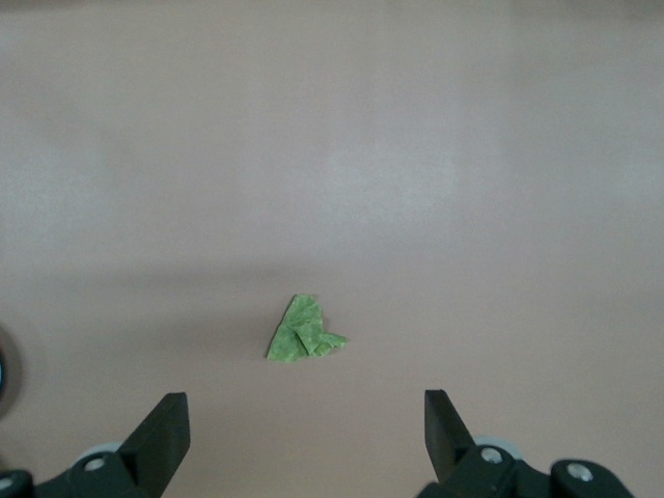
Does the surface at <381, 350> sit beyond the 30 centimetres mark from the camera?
yes
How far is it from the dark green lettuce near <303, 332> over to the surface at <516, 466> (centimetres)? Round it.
approximately 53 centimetres
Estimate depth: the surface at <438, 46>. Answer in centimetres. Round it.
approximately 60 centimetres
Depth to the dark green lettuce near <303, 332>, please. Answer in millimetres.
approximately 616 millimetres
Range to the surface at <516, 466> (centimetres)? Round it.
approximately 10 centimetres
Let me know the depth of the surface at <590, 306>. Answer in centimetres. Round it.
approximately 64 centimetres
